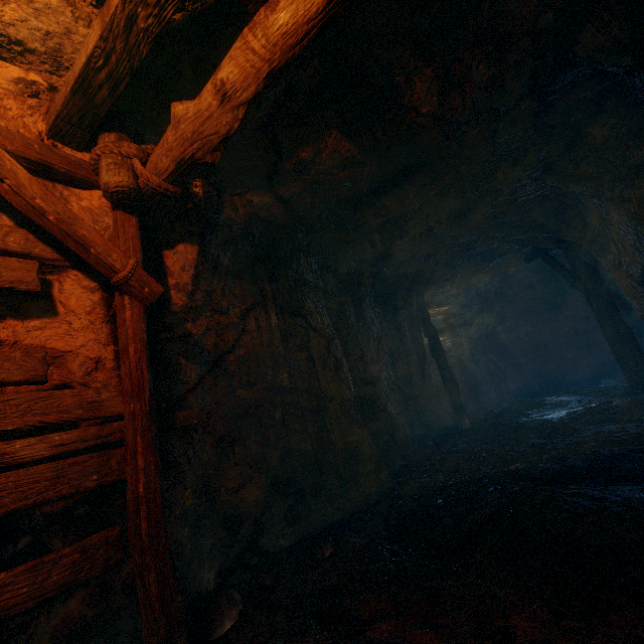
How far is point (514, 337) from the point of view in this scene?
1297 centimetres

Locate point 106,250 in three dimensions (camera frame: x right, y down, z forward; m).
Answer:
(-1.71, -0.57, 2.55)

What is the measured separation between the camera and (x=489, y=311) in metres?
13.8

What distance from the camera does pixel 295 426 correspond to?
15.6 feet

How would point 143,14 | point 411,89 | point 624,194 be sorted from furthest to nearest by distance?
1. point 624,194
2. point 411,89
3. point 143,14

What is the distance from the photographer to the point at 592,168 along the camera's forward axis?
5.23 meters

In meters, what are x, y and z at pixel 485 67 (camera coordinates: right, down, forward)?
(1.82, -2.83, 3.59)

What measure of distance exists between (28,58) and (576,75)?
560cm

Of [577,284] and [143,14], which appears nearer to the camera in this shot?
[143,14]

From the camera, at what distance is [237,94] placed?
2.31 m

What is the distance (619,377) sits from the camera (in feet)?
36.1

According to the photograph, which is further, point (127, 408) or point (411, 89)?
point (411, 89)

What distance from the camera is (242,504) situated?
382 cm

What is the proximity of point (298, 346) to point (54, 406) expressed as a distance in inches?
132

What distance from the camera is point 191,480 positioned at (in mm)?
3412

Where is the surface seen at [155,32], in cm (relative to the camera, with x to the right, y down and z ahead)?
(-115, -200, 222)

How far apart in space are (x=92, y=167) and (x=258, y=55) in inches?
71.2

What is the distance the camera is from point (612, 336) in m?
7.62

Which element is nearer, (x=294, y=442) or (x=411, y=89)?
(x=411, y=89)

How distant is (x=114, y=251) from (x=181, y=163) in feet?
3.02

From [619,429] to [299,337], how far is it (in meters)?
5.07

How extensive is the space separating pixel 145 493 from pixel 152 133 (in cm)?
332

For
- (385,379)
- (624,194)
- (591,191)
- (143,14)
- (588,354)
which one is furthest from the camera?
(588,354)
